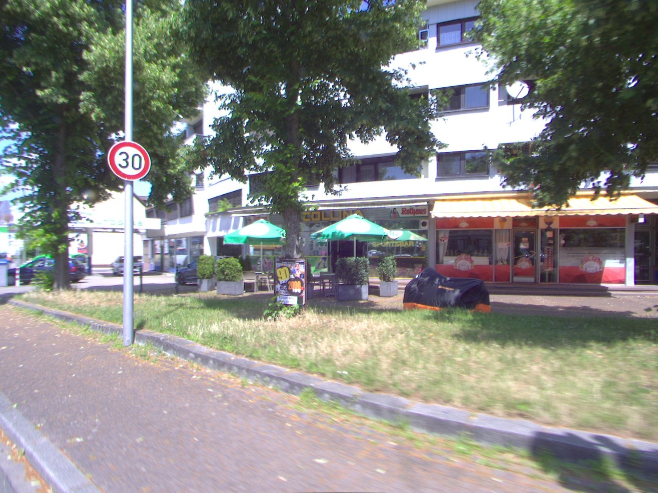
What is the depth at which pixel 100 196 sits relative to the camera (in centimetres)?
1664

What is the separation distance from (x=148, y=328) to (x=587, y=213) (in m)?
13.0

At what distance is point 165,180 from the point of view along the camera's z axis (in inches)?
560

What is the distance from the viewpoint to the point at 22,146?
13.2 metres

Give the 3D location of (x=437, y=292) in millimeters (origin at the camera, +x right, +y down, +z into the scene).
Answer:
(2469, 1001, 9097)

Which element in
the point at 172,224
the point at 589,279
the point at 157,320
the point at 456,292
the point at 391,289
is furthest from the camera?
the point at 172,224

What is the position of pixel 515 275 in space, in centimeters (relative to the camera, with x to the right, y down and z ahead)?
(753, 115, 1613)

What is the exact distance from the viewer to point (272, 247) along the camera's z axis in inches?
833

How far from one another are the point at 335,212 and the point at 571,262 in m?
10.0

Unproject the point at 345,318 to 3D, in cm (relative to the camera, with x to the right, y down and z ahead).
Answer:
(33, 136, 786)

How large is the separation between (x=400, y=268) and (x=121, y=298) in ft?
35.4

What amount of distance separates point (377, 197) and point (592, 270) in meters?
8.64

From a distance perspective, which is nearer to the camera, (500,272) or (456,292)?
(456,292)

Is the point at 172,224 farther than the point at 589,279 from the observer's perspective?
Yes

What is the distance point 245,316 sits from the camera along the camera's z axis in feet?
27.6

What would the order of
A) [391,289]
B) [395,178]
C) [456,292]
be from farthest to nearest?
1. [395,178]
2. [391,289]
3. [456,292]

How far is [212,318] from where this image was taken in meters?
7.89

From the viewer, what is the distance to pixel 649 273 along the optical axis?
18541 millimetres

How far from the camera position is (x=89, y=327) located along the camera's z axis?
7.91 metres

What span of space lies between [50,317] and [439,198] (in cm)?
1295

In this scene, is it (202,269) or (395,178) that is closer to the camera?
(202,269)

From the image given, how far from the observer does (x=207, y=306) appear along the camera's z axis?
9989mm

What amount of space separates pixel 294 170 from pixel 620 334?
601 cm
